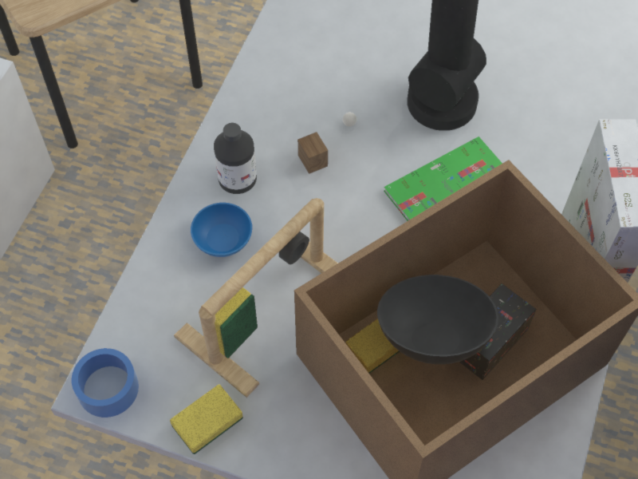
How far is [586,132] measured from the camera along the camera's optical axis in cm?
185.3

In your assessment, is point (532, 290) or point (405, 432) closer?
point (405, 432)

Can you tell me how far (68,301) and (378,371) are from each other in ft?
3.591

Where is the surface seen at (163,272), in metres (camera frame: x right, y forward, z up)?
(-0.262, 1.699, -0.056)

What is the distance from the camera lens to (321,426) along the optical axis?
1.561m

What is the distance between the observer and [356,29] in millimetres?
1980

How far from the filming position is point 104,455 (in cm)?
224.5

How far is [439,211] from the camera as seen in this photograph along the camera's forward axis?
150.6cm

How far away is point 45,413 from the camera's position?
2295 mm

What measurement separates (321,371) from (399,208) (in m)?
0.366

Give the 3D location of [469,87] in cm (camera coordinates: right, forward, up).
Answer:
(27.8, 186.2, 28.1)

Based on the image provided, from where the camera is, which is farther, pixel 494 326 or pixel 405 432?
pixel 494 326

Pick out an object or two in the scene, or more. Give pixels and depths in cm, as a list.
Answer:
- bottle [235, 160]: 169.5 cm
- sponge [372, 346]: 158.7 cm

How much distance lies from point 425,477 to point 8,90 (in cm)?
139.5

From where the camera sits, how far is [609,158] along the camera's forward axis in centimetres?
145.2

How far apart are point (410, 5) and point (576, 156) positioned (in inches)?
18.36

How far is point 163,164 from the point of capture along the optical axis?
265.0 cm

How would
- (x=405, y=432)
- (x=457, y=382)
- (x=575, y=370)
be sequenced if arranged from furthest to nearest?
(x=457, y=382) > (x=575, y=370) > (x=405, y=432)
